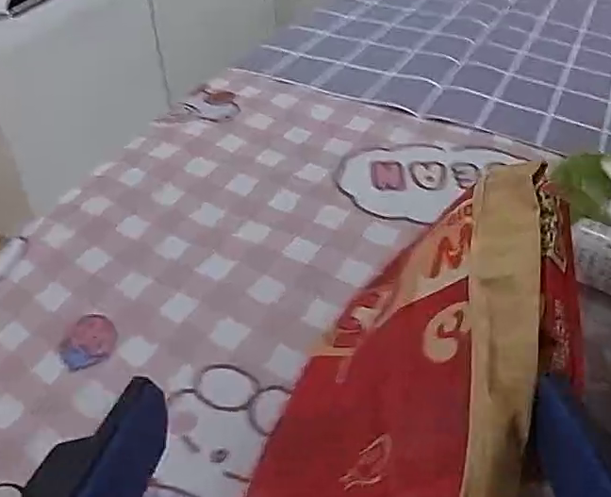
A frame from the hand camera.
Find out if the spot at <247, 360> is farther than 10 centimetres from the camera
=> Yes
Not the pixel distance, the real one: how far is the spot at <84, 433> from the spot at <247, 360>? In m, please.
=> Roughly 0.06 metres
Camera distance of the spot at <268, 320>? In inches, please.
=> Roughly 8 inches
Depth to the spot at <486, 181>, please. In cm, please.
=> Roughly 15 centimetres
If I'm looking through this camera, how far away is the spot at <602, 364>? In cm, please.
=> Roughly 18 centimetres
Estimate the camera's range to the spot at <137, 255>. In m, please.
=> Roughly 0.24 metres
